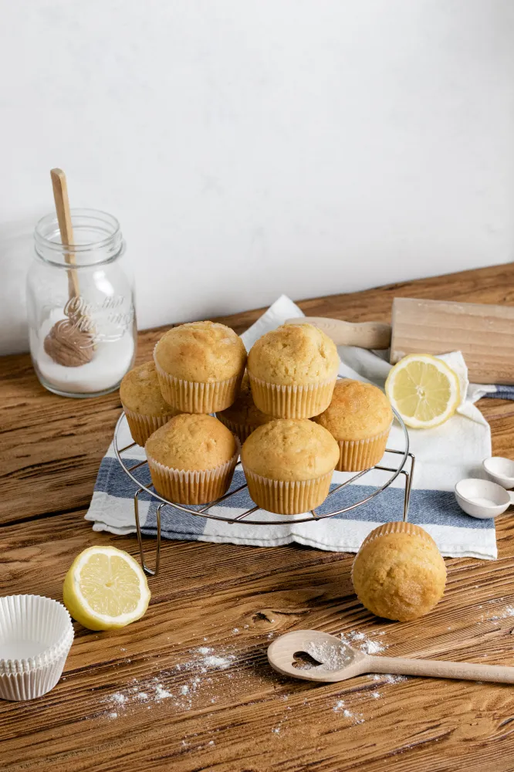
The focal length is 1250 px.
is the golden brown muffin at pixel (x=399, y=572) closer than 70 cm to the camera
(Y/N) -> N
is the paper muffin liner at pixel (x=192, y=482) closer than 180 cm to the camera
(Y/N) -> Y
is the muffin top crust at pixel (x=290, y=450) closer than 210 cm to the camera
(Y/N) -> Y
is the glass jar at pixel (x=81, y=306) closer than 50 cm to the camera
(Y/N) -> N
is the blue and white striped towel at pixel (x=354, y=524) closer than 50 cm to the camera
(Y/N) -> N
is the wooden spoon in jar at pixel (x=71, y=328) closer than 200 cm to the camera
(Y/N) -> Y
